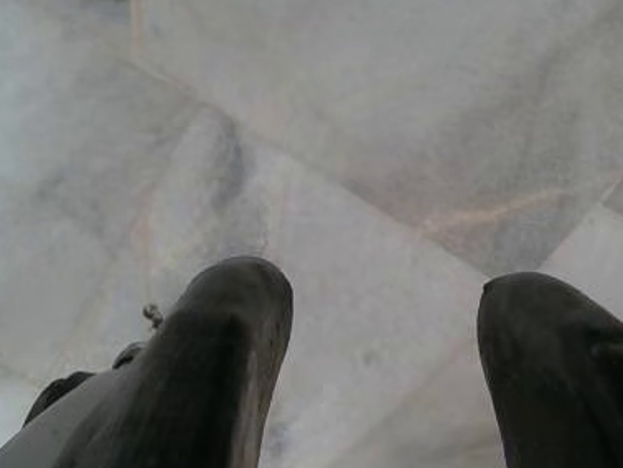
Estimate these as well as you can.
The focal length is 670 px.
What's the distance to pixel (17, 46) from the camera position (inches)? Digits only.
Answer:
24.9
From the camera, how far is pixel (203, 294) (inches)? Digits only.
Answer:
3.2
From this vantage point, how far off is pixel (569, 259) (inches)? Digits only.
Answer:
26.0
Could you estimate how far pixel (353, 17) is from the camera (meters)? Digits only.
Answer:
0.653
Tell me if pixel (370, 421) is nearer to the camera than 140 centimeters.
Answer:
Yep
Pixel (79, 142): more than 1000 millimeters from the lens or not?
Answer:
Nope
